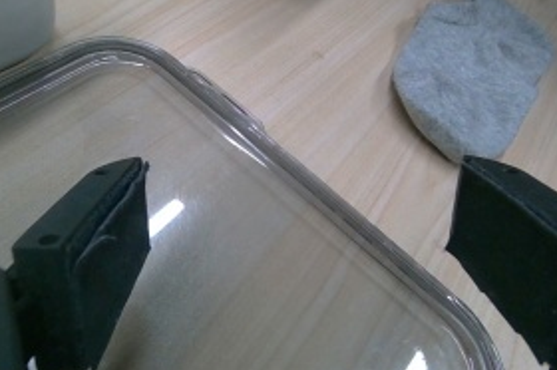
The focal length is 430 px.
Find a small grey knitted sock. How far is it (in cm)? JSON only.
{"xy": [474, 60], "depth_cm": 24.3}
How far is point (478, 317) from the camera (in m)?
0.163
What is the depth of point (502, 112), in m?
0.220
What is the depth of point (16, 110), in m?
0.150
